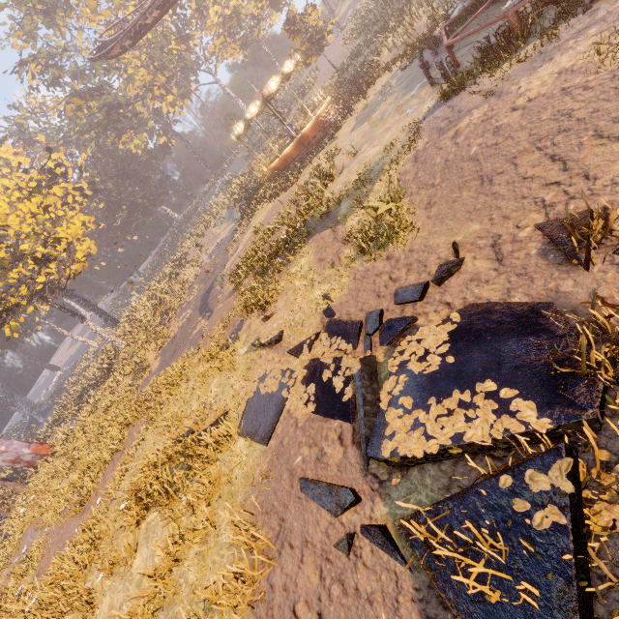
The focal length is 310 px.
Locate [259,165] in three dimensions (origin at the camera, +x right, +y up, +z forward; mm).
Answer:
(-5603, 16155, 34812)

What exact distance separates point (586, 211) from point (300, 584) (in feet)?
19.2

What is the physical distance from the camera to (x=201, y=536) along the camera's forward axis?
558 cm

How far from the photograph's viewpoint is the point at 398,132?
1083 cm

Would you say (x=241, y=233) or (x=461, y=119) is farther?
(x=241, y=233)

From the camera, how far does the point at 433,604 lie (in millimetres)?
2787

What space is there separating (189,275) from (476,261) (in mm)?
33778

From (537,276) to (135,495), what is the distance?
921 cm

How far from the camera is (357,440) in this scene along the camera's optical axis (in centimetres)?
448

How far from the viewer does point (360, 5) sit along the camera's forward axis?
43094 mm

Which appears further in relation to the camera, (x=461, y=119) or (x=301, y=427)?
(x=461, y=119)

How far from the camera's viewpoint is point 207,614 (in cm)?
453

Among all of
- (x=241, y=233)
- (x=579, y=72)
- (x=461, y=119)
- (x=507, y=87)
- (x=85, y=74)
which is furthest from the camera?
(x=85, y=74)

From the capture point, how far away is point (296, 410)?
587cm

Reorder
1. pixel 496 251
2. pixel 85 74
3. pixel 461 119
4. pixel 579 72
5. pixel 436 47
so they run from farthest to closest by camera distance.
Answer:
pixel 85 74, pixel 436 47, pixel 461 119, pixel 579 72, pixel 496 251

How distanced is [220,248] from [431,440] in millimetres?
31800

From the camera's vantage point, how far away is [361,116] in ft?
59.0

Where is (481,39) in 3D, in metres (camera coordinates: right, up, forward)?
(6.16, 9.70, 11.11)

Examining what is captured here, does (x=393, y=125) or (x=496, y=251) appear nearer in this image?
(x=496, y=251)

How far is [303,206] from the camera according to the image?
13328mm

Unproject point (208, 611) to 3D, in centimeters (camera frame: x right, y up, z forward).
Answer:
(-148, -444, 455)

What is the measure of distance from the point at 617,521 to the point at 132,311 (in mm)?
42044

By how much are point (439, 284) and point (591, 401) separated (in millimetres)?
2737
